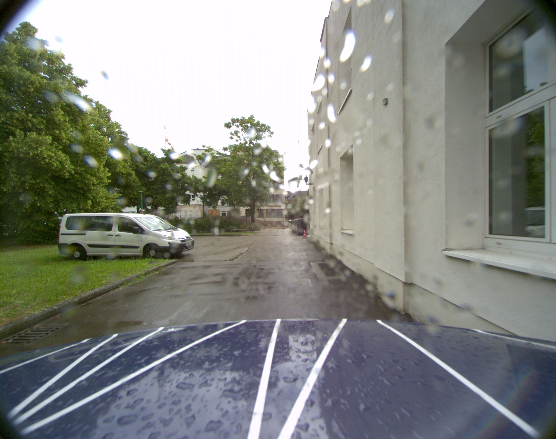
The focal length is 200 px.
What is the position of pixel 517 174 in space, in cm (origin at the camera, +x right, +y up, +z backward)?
(257, 51, -210)

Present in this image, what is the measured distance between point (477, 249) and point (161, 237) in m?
8.50

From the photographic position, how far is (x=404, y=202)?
2.69 metres

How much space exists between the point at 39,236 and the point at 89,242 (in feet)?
30.8

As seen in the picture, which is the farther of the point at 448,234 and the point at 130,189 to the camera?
the point at 130,189

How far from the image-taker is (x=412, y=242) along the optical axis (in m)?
2.67

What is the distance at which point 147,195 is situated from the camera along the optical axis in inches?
915

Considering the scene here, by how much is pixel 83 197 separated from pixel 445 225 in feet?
61.3

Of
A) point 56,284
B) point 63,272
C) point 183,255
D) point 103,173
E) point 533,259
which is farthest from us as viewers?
point 103,173

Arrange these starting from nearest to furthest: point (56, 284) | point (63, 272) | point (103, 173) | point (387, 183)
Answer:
point (387, 183), point (56, 284), point (63, 272), point (103, 173)

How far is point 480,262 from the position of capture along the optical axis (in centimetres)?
210

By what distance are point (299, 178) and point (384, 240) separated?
960 cm

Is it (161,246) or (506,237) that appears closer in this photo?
(506,237)

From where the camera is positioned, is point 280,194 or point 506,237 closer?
point 506,237

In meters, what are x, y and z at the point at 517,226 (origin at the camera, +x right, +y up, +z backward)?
(2.58, -0.06, -2.11)

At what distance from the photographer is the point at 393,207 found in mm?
2927

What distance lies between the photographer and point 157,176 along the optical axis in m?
23.7

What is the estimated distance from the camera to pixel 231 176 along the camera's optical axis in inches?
1061

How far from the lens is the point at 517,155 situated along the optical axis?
2.10 m

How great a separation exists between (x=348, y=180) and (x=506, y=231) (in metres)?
4.13

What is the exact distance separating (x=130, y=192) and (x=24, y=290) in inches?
751

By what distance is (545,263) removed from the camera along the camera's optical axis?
161 cm

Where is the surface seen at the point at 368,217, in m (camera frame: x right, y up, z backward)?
(1.85, 0.10, -4.04)
